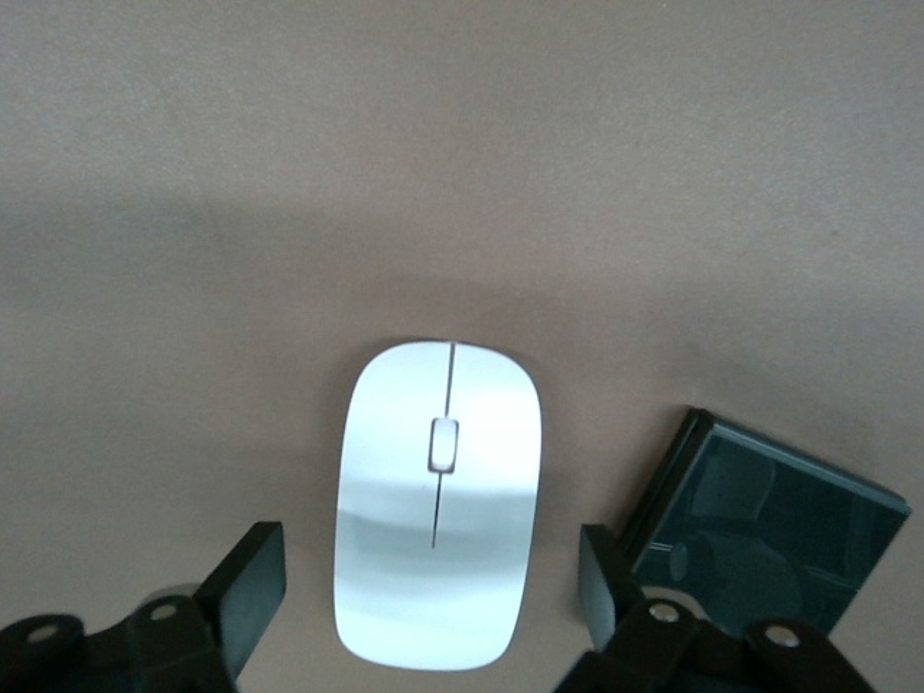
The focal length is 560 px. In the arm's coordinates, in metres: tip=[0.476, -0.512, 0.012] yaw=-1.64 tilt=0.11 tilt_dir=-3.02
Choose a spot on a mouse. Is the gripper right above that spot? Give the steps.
Mouse: pixel (438, 500)
Spot straight below the gripper: (431, 564)
Offset right in the picture ~ 0.003 m
Offset up in the picture ~ 0.023 m
Picture right, in the arm's axes = (cos(yaw), sin(yaw)) = (cos(-1.64), sin(-1.64)) = (-0.069, -0.998)
Picture up, in the arm's axes = (-sin(yaw), cos(yaw)) = (0.998, -0.069)
Move = offset right * picture right + offset up * picture up = 0.003 * (-0.069, -0.998) + 0.023 * (0.998, -0.069) = (0.023, -0.005) m
New position = tip + move = (0.476, -0.512) + (0.023, -0.005) = (0.499, -0.517) m
Length of the move = sqrt(0.023**2 + (-0.005)**2) = 0.024 m
Lined up (within 0.02 m)? 0.024 >= 0.02, so no
